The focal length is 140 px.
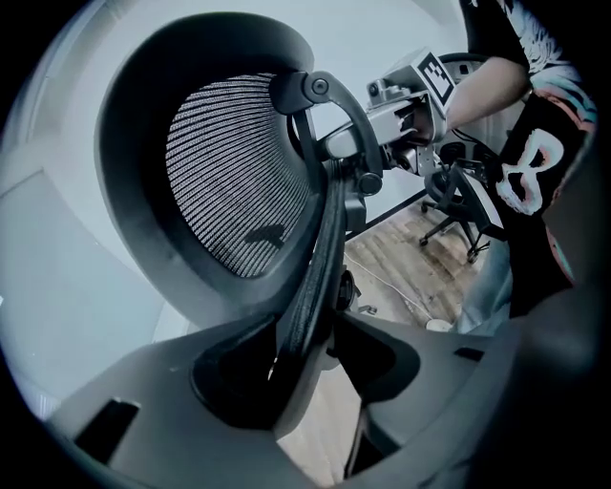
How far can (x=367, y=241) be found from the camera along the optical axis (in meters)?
1.153

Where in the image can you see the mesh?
(229,181)

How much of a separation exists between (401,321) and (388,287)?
0.230 m

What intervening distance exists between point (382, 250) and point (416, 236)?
0.990ft

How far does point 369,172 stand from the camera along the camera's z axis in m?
0.129

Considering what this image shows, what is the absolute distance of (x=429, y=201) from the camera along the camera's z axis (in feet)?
3.298

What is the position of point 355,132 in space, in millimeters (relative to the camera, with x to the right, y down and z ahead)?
(46, -102, 109)

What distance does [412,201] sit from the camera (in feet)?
3.737

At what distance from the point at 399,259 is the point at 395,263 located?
4.2 centimetres

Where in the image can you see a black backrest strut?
(319,249)

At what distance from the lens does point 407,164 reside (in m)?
0.151

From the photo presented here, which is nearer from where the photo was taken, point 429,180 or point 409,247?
point 429,180

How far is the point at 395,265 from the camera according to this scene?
918mm

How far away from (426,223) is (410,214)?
0.159 m

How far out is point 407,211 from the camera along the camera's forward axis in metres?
1.126

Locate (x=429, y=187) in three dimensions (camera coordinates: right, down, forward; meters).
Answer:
(0.680, -0.309, 0.621)

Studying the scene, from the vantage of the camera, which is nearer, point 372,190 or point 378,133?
point 378,133

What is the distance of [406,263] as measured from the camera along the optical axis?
89.1 centimetres

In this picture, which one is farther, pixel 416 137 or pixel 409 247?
pixel 409 247
